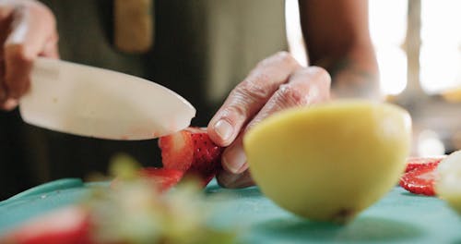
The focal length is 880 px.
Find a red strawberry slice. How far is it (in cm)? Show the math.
Location: (192, 153)
Opposite edges: (159, 140), (220, 165)
Size in the image = √((220 − 159)² + (165 − 140)²) = 66 px
Actual size ≈ 4.1 cm
Distance = focal length × actual size ÷ size in the image = 880 × 4.1 ÷ 66 = 54.7 cm
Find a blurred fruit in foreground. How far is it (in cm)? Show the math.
Location: (330, 157)
Opposite edges: (251, 170), (409, 142)
Size in the image = √((409 − 251)² + (170 − 142)²) = 160 px
Actual size ≈ 7.1 cm
Distance = focal length × actual size ÷ size in the image = 880 × 7.1 ÷ 160 = 39.0 cm
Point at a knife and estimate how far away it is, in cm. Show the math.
Location: (100, 103)
Opposite edges: (25, 94), (193, 116)
Size in the image = √((193 − 25)² + (116 − 94)²) = 169 px
Actual size ≈ 10.0 cm
Distance = focal length × actual size ÷ size in the image = 880 × 10.0 ÷ 169 = 52.1 cm
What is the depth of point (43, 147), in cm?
72.6
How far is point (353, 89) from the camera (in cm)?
71.2
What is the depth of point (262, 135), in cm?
39.9
